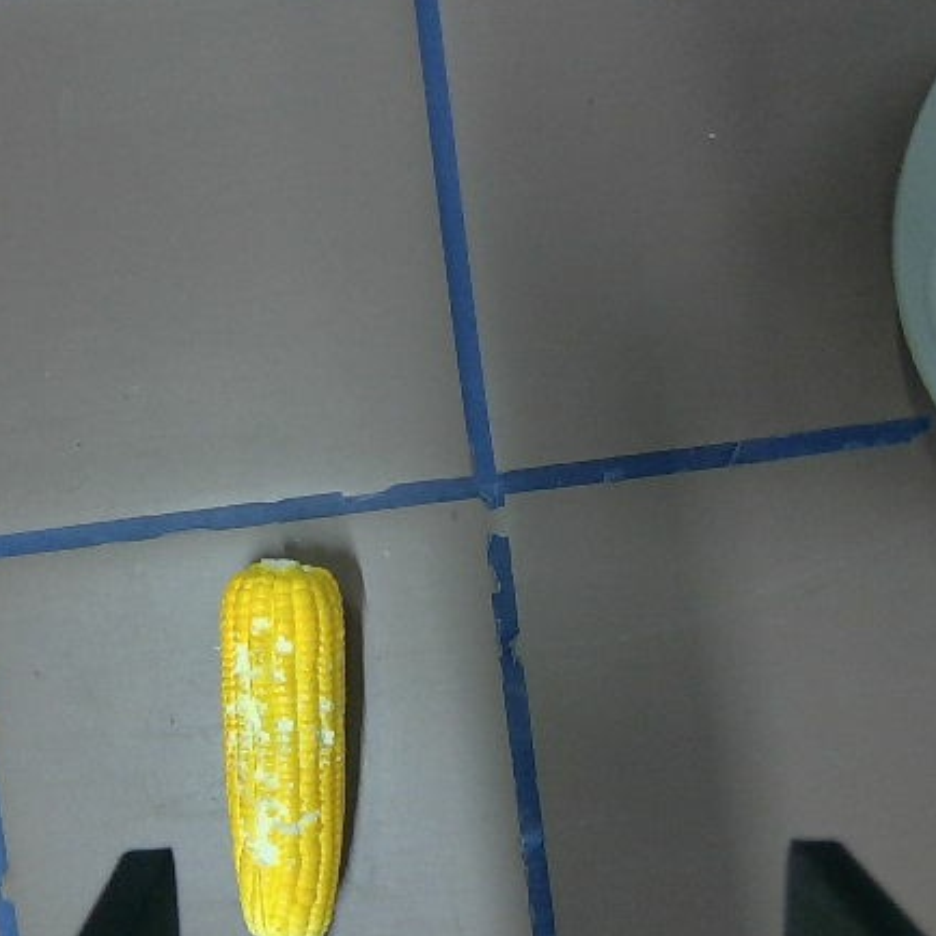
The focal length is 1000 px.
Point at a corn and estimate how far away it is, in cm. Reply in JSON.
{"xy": [283, 604], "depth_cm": 38.8}
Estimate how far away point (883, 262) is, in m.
0.41
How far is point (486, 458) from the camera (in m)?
0.42
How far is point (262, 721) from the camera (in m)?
0.39
